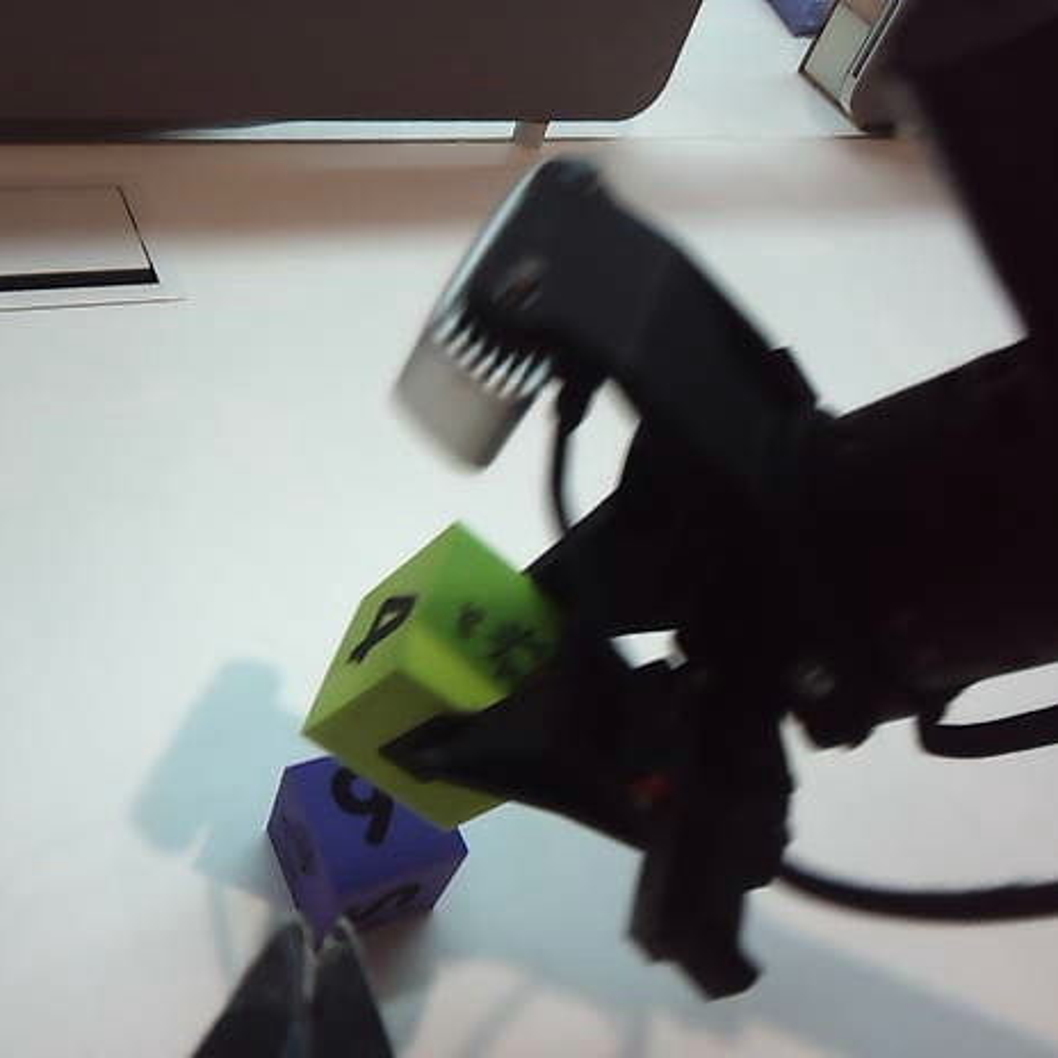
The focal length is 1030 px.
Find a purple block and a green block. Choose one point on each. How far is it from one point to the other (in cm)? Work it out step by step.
Purple block: at (359, 856), depth ≈ 34.9 cm
Green block: at (454, 628), depth ≈ 26.4 cm
Gap across the image ≈ 8.8 cm
Depth gap = 34.9 - 26.4 = 8.5 cm
Distance = √(gap across the image² + depth gap²) = √(8.8² + 8.5²) = 12.2 cm
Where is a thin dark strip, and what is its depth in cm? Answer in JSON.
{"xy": [80, 279], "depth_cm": 58.2}
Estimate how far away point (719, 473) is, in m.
0.20
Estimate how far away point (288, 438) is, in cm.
53.9
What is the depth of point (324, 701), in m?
0.28
